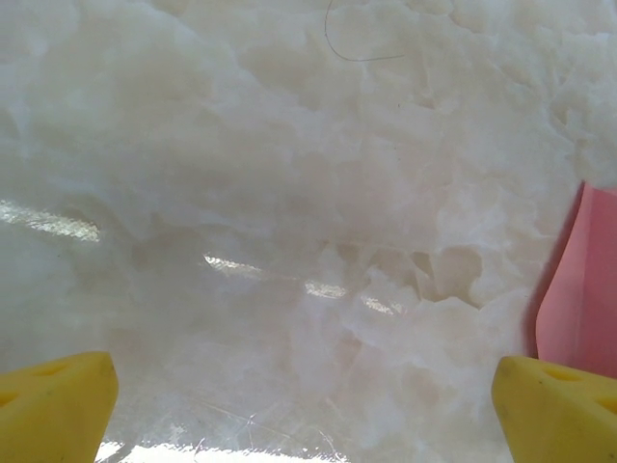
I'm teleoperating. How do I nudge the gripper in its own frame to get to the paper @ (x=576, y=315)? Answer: right by 146 millimeters, down by 55 millimeters, forward by 93 millimeters
